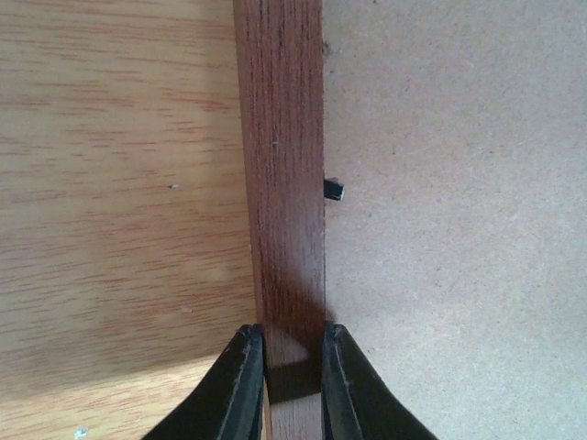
(1) please estimate depth for pixel x=355, y=331
Roughly is fine. Answer in a sentence.
Solution: Looking through the camera, pixel x=355, y=331 is about 4 inches away.
(2) camera to pixel x=537, y=91 distance pls
Roughly is fine. Answer in a sentence.
Solution: Along the camera's viewing axis, pixel x=537, y=91 is 4 inches out.
(3) Looking at this photo, what's the depth of pixel x=519, y=152? Roughly is fine. Answer in a sentence.
Solution: The camera is separated from pixel x=519, y=152 by 4 inches.
